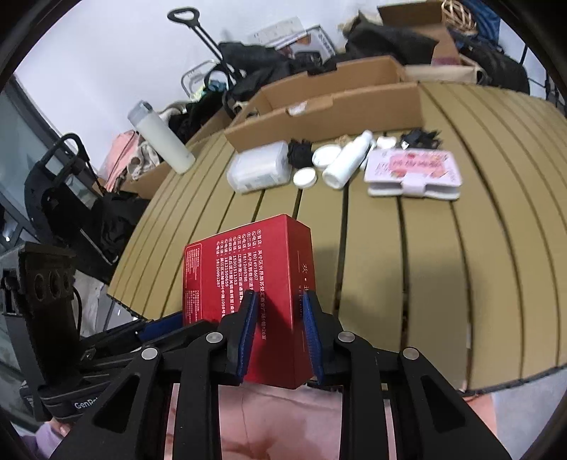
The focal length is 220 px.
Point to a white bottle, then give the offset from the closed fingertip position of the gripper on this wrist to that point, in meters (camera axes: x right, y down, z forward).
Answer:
(346, 159), offset (0.074, -0.128, 0.099)

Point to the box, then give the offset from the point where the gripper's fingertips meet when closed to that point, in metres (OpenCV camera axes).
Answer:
(245, 269), offset (-0.022, -0.019, 0.001)

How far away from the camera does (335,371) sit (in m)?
0.061

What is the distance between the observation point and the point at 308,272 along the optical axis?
0.130 m

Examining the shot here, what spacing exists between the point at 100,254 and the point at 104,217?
6.91 inches

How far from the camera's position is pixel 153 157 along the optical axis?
2.392 feet

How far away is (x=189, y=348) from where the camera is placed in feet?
0.215

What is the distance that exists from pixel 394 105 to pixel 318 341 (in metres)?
0.289

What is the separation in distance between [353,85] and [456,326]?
0.466 metres

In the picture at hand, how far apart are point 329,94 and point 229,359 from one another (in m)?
0.506

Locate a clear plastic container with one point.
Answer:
(259, 170)

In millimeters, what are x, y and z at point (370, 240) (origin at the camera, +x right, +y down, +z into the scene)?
(84, 0, 191)

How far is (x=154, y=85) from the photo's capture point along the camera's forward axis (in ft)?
2.959

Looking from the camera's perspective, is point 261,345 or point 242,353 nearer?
point 242,353

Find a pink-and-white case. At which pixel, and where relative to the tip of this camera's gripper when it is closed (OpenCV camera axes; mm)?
(413, 170), offset (134, -107, 54)

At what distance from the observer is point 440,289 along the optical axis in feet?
0.453

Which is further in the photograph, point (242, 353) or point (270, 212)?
point (270, 212)

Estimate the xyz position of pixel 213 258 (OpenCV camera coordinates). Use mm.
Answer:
(-47, 13, 146)

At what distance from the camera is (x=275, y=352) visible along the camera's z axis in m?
0.107

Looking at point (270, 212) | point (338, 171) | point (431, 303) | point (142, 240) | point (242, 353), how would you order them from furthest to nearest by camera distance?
1. point (142, 240)
2. point (270, 212)
3. point (338, 171)
4. point (431, 303)
5. point (242, 353)

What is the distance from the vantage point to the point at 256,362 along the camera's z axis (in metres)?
0.111

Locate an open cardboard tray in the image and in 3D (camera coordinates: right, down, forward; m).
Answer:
(330, 106), at (0.067, -0.178, 0.246)
